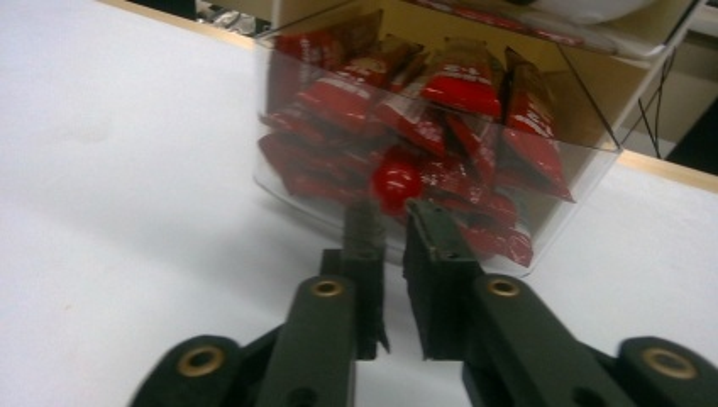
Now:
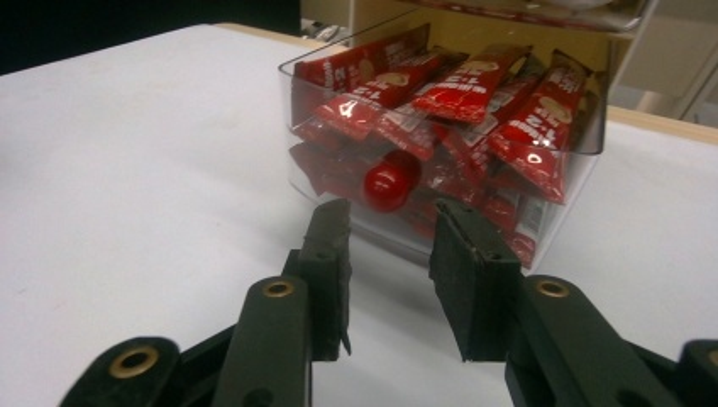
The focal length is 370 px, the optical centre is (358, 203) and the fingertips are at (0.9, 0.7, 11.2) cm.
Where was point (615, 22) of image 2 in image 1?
[630, 47]
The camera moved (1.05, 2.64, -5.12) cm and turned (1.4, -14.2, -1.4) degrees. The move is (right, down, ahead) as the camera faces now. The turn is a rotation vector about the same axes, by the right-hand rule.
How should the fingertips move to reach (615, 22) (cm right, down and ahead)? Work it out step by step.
In image 1: (630, 47)
Lens distortion: small
Without the rotation = (630, 47) rotated by (-1.4, 14.2, 1.4) degrees = (807, 27)
Shift in x = 807 - 615 = 192 px
Pixels from centre = 807 - 358 = 449 px
Depth = (focal length * move right - pixels from centre * move ahead) / shift = (370 * 1.05 - 449 * (-5.12)) / 192 = (388.5 - (-2298.88)) / 192 = 2687.38 / 192 = 14.0 cm
Right of the camera: about 9.9 cm
Down from the camera: about -6.9 cm
Offset = (right, down, depth) - fingertips = (9.9, -6.9, 14.0) - (0.9, 0.7, 11.2) = (9.0, -7.6, 2.8) cm
Between the fingers? no
